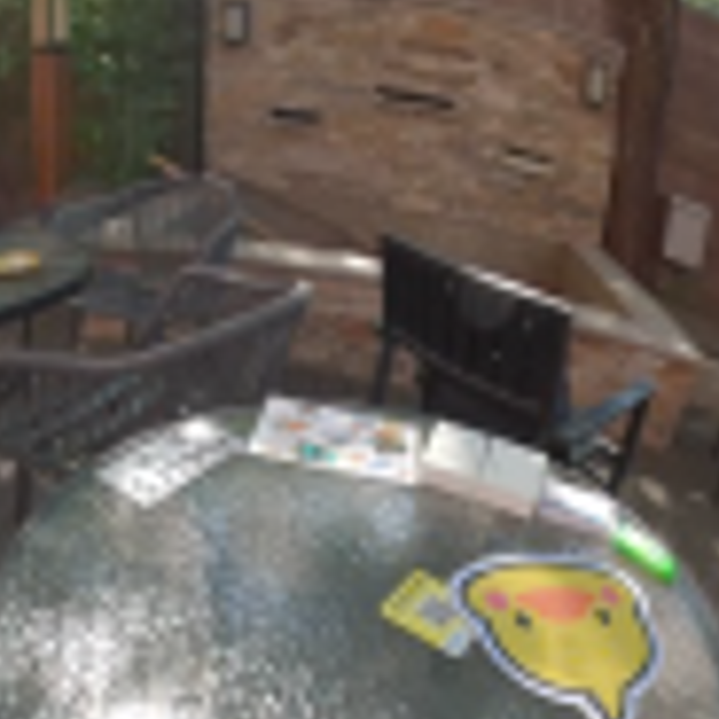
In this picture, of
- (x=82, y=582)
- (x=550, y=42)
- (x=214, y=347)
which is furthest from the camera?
(x=550, y=42)

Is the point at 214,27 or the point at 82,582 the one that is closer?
the point at 82,582

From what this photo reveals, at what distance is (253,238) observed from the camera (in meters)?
3.402

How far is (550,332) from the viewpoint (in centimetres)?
122.9

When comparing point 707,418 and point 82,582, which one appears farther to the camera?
point 707,418

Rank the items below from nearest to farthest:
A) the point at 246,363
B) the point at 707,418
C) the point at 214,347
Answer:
the point at 214,347 < the point at 246,363 < the point at 707,418

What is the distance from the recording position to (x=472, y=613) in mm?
628

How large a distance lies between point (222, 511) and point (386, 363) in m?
0.958

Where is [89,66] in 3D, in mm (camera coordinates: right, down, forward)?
(-1356, -1743, 3422)

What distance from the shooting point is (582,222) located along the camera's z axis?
427.3cm

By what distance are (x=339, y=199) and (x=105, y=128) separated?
1506 mm

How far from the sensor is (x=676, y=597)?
71.6 cm

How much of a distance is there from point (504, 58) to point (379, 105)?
88.6cm

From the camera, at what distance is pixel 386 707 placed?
50.6cm

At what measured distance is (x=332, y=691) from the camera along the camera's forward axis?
0.511 m

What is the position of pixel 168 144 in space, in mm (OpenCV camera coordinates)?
(-1072, -1359, 3957)

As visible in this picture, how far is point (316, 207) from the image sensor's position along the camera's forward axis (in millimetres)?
4375

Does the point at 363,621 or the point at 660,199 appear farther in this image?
the point at 660,199

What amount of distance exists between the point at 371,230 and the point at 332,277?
1813 mm

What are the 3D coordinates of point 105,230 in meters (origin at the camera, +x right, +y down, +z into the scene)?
(-0.943, -0.533, 2.510)

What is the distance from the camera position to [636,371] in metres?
2.683

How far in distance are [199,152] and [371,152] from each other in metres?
1.084

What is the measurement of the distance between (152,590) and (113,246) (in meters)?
2.160
